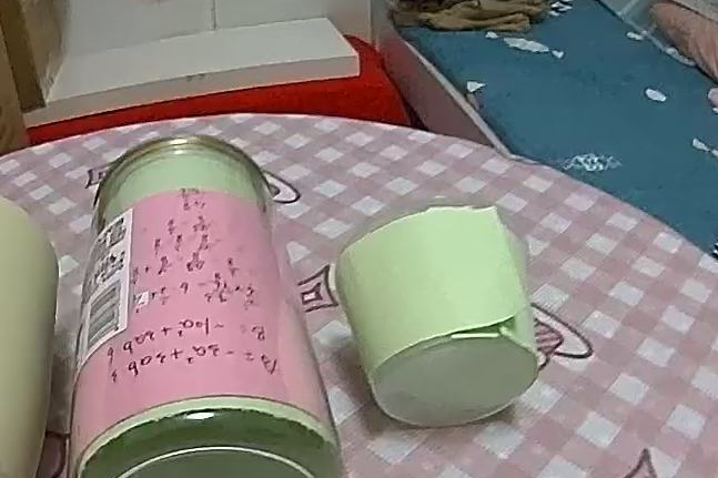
Q: Which way in the image should the small light green cup located at (440, 308) be dragged so it ends up nearer the pink-and-green jar located at (190, 378), left or right?
A: Left.
Q: From the camera's view, the space between the small light green cup located at (440, 308) and the pink-and-green jar located at (190, 378) lies on which side of the small light green cup located at (440, 308), right or left?
A: Left.
